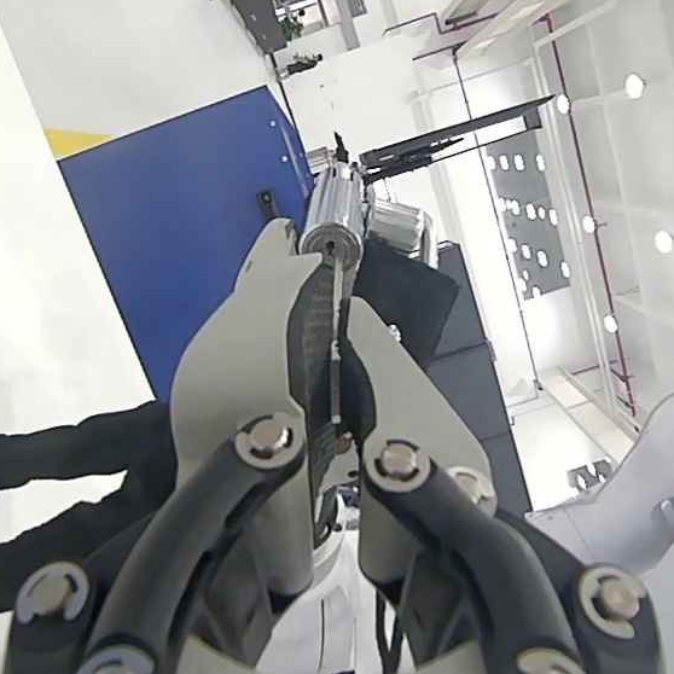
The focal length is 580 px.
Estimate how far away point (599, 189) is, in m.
7.043
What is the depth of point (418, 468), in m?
0.087
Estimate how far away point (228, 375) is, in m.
0.105
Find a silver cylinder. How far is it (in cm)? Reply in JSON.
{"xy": [337, 211], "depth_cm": 14.4}
